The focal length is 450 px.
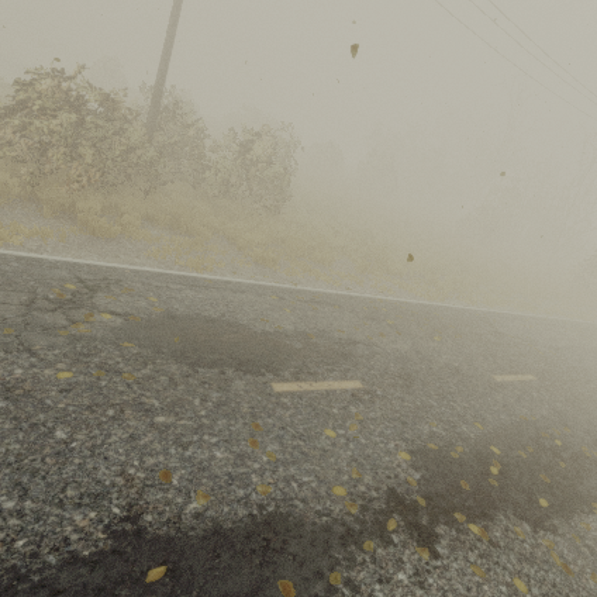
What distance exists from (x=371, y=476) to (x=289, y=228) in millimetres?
10664

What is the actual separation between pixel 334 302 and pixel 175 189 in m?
6.97

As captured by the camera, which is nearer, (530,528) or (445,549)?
(445,549)

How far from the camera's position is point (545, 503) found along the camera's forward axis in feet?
18.9

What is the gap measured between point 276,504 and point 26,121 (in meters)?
9.38

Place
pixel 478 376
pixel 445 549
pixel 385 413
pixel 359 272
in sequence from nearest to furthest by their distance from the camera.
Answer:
pixel 445 549
pixel 385 413
pixel 478 376
pixel 359 272

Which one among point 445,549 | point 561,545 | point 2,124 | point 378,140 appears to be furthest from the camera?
point 378,140

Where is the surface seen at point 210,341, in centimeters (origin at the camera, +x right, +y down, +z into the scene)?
(-119, 57, 670)

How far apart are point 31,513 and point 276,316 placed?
4.88m

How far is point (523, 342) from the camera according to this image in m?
11.6

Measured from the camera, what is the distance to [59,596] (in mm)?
3374

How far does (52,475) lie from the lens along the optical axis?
13.5 feet

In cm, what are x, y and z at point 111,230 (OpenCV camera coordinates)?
(-369, -144, 955)

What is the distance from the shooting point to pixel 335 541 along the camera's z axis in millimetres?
4350

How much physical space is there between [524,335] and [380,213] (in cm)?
1561

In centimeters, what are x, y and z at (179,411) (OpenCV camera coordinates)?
(-123, 117, 520)

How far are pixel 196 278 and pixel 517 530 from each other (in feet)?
21.1

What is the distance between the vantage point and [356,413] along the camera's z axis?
614 cm

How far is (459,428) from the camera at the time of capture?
21.9 feet

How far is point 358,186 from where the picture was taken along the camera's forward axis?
1339 inches

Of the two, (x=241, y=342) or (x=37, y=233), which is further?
(x=37, y=233)

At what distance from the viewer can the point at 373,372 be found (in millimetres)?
7383

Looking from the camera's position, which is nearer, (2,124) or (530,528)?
(530,528)
